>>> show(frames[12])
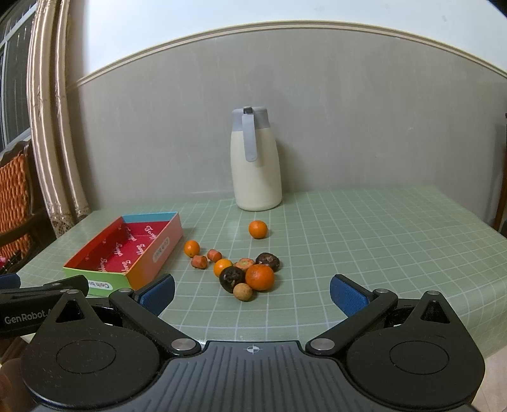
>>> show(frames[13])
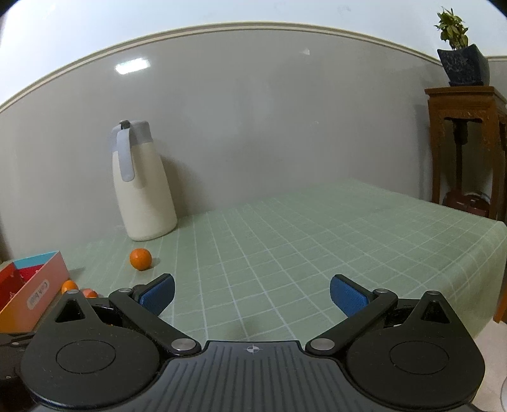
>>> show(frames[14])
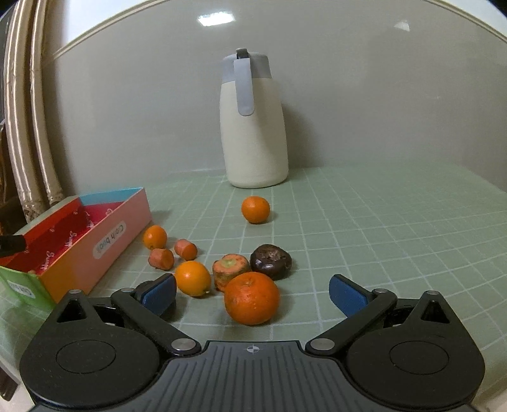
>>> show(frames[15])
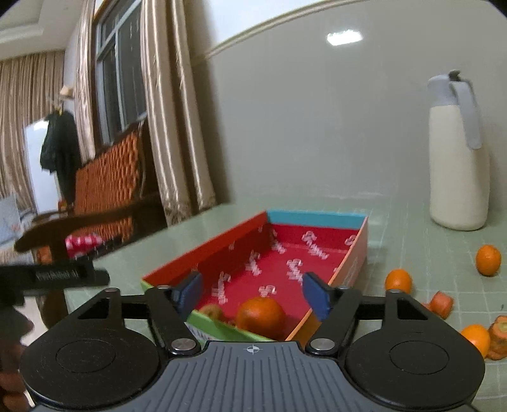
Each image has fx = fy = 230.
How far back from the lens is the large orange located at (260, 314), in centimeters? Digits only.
18.1
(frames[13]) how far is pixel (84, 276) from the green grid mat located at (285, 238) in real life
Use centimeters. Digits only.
38.2
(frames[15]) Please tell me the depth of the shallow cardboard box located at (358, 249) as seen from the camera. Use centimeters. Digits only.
24.0
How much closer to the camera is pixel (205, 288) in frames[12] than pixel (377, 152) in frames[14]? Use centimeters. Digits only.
18.0
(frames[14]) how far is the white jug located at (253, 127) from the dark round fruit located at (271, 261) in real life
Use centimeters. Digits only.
27.3
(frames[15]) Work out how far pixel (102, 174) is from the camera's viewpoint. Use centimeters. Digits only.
114.9
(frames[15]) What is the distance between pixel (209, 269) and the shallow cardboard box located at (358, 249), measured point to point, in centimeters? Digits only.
17.9
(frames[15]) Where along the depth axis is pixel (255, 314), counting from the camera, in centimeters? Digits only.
18.1
